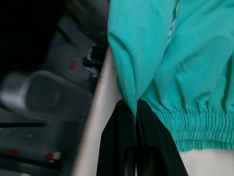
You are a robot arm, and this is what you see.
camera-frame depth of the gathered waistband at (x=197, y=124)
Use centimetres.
about 10.6 cm

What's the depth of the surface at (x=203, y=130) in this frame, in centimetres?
about 10.7 cm

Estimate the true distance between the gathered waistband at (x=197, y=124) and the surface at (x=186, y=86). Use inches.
about 1.2 in

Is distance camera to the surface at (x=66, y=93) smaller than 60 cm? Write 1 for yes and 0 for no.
1

